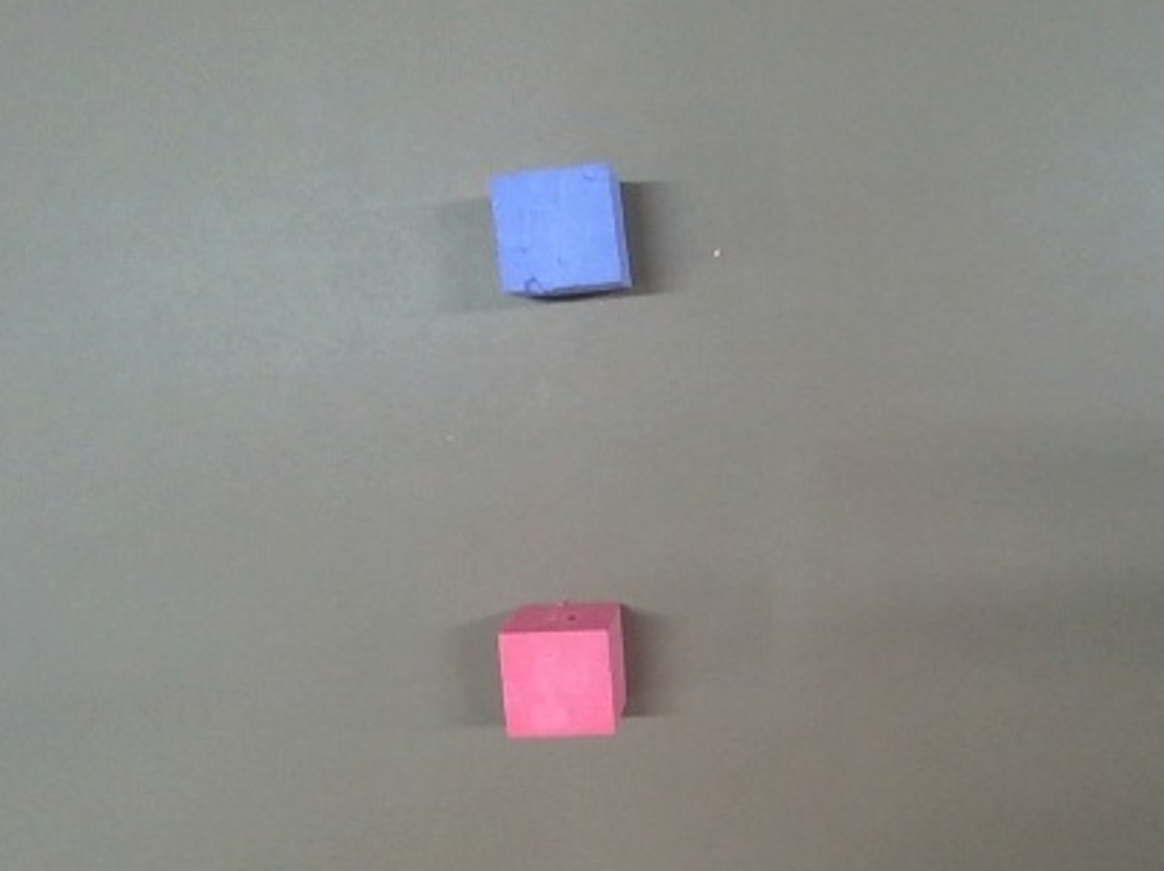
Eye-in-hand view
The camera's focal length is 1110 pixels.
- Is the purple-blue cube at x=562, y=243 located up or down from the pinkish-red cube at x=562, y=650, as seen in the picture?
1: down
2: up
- 2
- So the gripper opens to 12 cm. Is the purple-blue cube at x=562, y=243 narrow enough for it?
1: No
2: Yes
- 2
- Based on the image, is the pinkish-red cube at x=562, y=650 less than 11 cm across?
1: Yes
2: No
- 1
